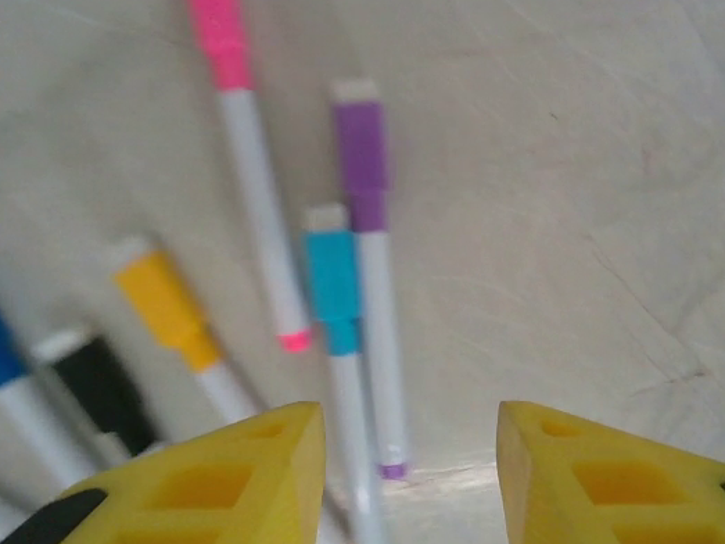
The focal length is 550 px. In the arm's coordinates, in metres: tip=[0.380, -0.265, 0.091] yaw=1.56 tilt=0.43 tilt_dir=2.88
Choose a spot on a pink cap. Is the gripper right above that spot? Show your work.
Pink cap: pixel (212, 14)
Where the gripper would land: (383, 336)
Offset right in the image ≈ -0.044 m
Offset up in the image ≈ 0.088 m
Image right, in the arm's axes = (cos(yaw), sin(yaw)) = (cos(1.56), sin(1.56)) = (0.011, 1.000)
Image up, in the arm's axes = (-sin(yaw), cos(yaw)) = (-1.000, 0.011)
Move = offset right × image right + offset up × image up = -0.044 × (0.011, 1.000) + 0.088 × (-1.000, 0.011) = (-0.088, -0.043) m
Target = tip + move = (0.380, -0.265) + (-0.088, -0.043) = (0.292, -0.308) m
Length of the move = √((-0.088)² + (-0.043)²) = 0.098 m
Lined up (within 0.02 m)? 0.098 ≥ 0.02, so no
